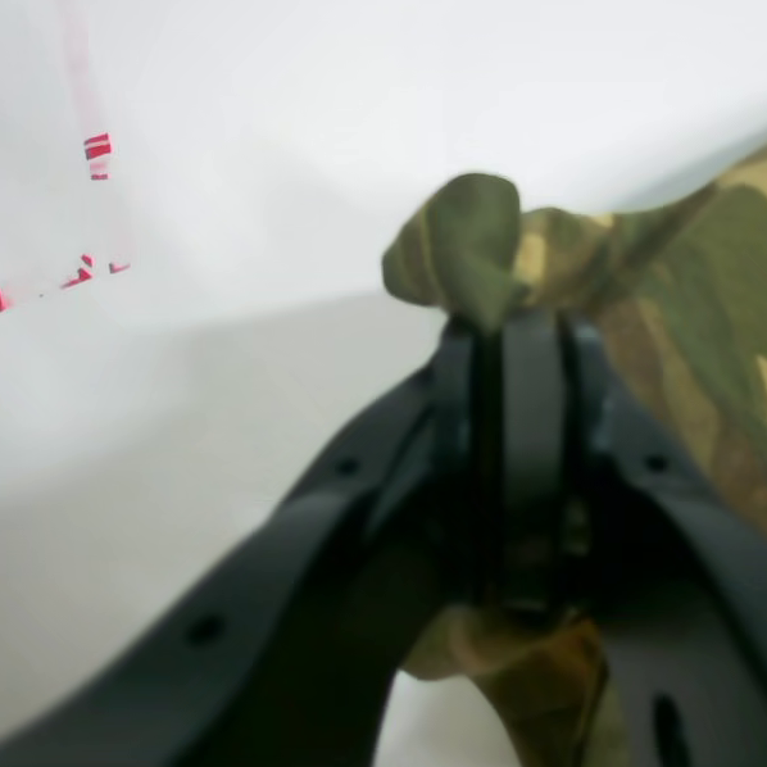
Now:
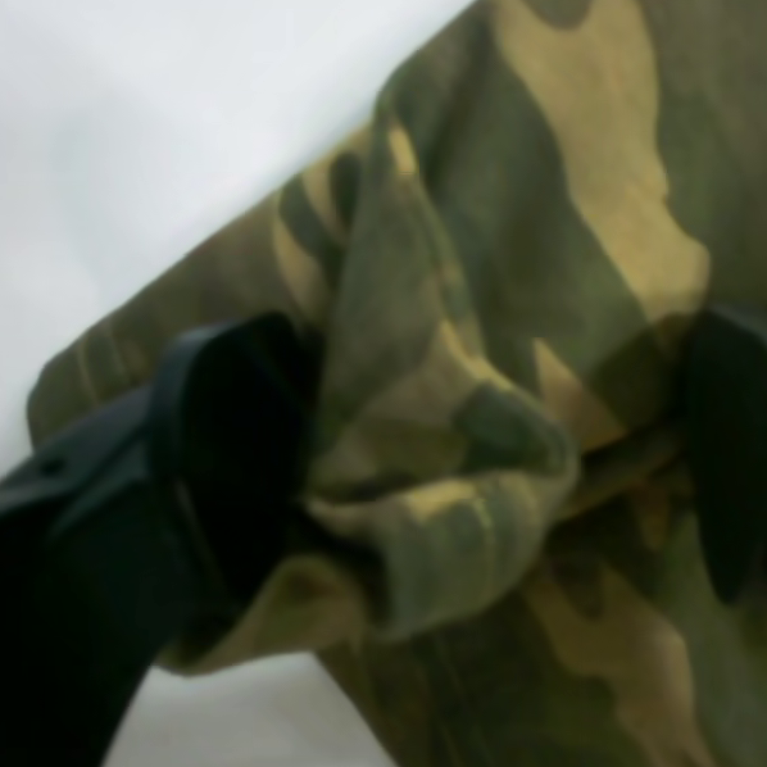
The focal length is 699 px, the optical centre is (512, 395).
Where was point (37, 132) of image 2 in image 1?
[302, 436]
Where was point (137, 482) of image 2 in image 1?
on the gripper
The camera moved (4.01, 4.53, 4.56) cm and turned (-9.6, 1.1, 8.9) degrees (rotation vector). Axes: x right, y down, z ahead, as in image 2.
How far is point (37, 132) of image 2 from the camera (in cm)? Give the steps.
In image 1: (302, 436)
Lens distortion: small
With the camera's turn undone = (302, 436) rotated by (9.6, -1.1, -8.9) degrees = (287, 352)
Disparity in x = 287 − 37 = 250 px
Pixels from centre = 287 − 512 = -225 px
Depth = (focal length × move right − pixels from centre × move ahead) / disparity = (699 × 4.01 − (-225) × 4.56) / 250 = (2802.99 − (-1026)) / 250 = 3828.99 / 250 = 15.3 cm
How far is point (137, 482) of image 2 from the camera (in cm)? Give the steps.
In image 1: it moves with the camera, so can't triangulate
Depth by eye ≈ 7.3 cm
